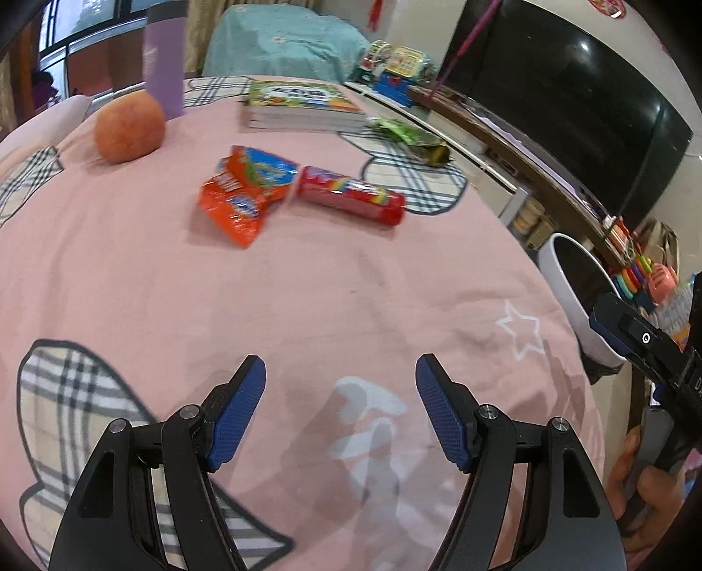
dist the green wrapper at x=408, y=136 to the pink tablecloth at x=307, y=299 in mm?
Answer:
290
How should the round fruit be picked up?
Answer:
Gently, from both sides, without squeezing hard.
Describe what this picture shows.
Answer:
A two-fingered gripper is held over a pink patterned cloth with a few items lying on it, in a room with a large dark screen to the right.
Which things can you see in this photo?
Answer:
There is a round orange-brown fruit, an orange and blue wrapper, a red tube-shaped package, a green wrapper, a stack of books, a purple cylinder, a dark screen and a white bin.
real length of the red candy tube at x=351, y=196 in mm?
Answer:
88
